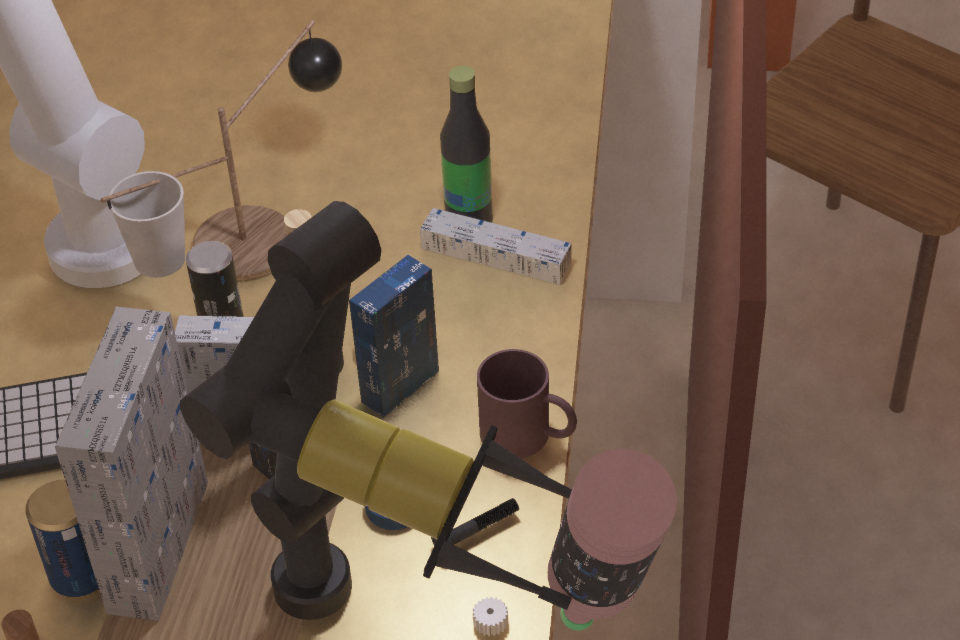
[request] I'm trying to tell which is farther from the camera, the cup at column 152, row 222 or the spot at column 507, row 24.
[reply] The spot at column 507, row 24.
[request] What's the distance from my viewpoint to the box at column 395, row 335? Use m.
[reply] About 1.99 m.
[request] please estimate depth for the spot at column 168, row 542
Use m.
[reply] About 1.88 m.
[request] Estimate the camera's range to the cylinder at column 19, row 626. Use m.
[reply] About 1.83 m.
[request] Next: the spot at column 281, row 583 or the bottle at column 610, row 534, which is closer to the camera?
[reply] The bottle at column 610, row 534.
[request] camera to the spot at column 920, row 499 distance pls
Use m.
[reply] About 3.09 m.
